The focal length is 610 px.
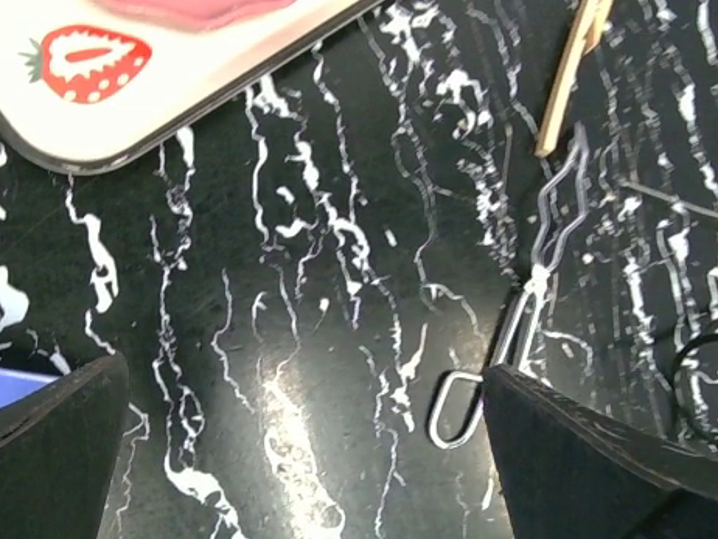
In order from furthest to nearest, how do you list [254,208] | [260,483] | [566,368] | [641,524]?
[566,368] → [254,208] → [260,483] → [641,524]

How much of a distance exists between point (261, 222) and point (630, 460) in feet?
0.922

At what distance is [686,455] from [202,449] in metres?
0.270

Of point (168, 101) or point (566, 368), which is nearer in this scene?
point (168, 101)

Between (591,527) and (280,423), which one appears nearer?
(591,527)

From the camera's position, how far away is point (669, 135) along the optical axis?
46.1cm

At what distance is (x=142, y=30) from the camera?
0.335 m

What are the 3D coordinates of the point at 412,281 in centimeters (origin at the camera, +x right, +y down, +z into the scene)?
(3.2, 0.8, 37.4)

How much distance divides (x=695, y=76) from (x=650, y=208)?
11.7 centimetres

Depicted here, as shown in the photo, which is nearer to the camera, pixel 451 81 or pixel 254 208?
pixel 254 208

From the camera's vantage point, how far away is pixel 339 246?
361 millimetres

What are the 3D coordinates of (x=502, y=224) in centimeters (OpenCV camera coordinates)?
(9.2, -2.9, 40.2)

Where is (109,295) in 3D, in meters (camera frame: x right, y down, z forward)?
(-0.133, 0.014, 0.313)

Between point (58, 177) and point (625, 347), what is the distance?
0.370m

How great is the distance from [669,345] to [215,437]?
0.316 m

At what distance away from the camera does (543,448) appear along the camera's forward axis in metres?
0.114

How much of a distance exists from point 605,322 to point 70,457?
379mm

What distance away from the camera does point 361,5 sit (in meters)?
0.378

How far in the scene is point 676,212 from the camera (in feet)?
1.483

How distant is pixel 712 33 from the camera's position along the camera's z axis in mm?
492

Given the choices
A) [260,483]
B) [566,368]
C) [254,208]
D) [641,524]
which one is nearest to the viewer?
[641,524]

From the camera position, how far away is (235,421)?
1.066 feet

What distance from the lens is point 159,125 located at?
1.079 ft
